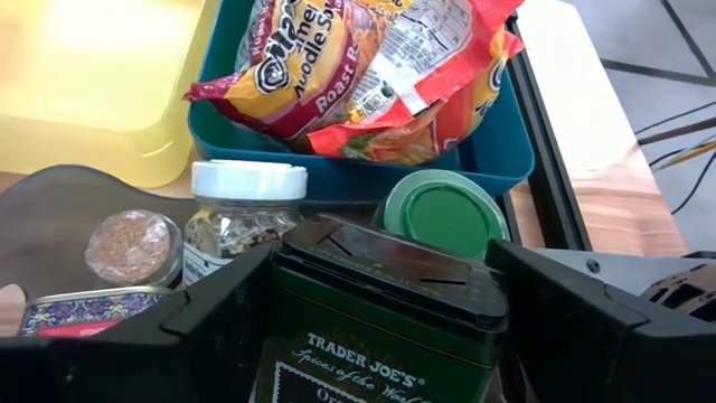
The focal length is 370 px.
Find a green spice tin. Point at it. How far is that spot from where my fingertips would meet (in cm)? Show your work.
Where the fingertips would meet: pixel (391, 262), depth ≈ 10.9 cm
Green spice tin: pixel (388, 320), depth ≈ 7.9 cm
Forward = object depth - fingertip depth = 7.9 - 10.9 = -3.0 cm
Right of the fingertips ≈ -0.3 cm
Down from the fingertips ≈ 0.8 cm
Straight-line distance = √(forward² + right² + down²) = √((-3.0)² + (-0.3)² + 0.8²) = 3.1 cm
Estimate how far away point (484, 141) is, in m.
0.252
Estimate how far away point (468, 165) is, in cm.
26.7
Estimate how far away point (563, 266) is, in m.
0.089
